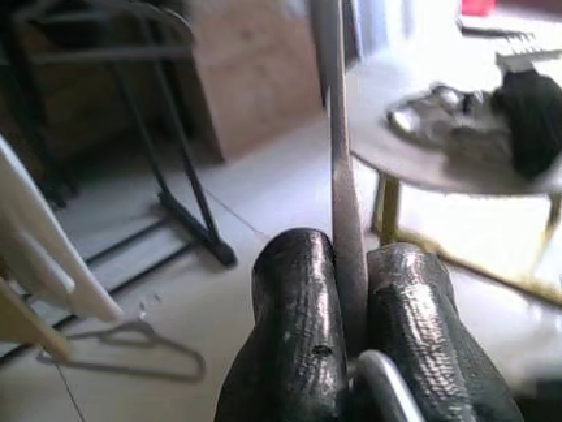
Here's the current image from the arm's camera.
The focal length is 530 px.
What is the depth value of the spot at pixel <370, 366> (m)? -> Close to 0.063 m.
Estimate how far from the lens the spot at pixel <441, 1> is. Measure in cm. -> Maybe 139.4 cm.
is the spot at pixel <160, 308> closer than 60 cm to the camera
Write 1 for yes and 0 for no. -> 0
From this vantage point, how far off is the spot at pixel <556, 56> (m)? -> Looks like 0.912 m.
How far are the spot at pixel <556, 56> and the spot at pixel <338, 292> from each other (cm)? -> It's about 99.9 cm.
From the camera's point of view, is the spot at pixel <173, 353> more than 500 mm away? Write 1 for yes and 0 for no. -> 1
